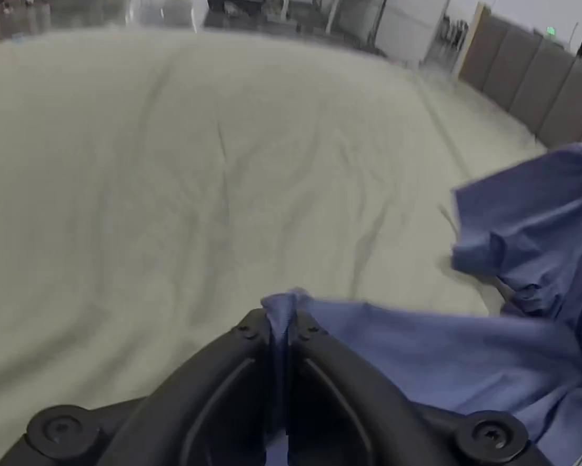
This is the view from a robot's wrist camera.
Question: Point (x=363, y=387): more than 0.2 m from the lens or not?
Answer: nope

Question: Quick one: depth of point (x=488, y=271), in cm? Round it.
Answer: 30

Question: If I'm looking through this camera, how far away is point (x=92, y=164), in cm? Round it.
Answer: 27

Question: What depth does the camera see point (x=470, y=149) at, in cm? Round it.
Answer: 55

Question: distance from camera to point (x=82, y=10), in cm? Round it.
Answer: 251

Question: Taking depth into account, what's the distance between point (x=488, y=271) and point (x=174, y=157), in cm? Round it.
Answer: 38

